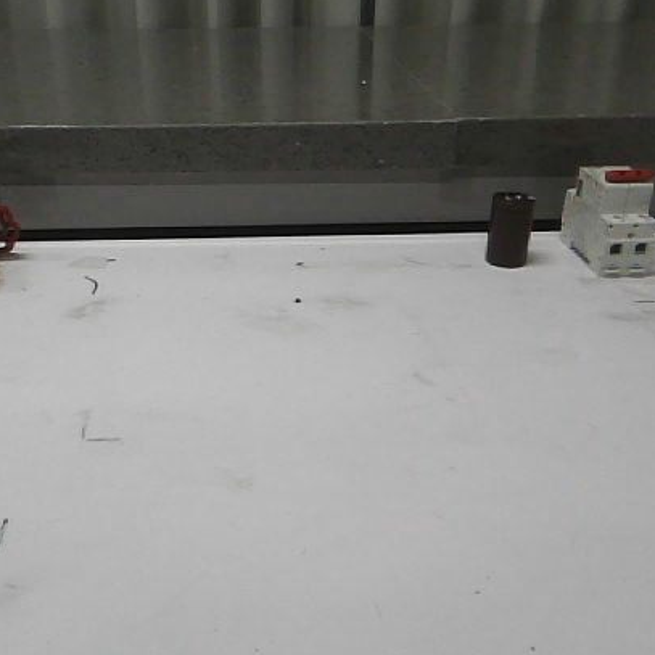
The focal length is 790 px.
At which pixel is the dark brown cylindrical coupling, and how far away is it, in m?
(509, 230), 0.577 m
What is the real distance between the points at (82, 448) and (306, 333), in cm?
17.0
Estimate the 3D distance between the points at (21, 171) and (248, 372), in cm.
28.6
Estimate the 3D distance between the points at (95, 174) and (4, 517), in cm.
34.5
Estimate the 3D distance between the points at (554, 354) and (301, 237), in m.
0.246
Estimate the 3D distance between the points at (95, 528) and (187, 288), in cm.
25.3
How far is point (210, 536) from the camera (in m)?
0.339
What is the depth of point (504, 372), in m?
0.458
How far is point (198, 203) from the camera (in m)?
0.661
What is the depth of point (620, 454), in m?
0.386
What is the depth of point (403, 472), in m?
0.376
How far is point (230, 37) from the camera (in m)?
1.228
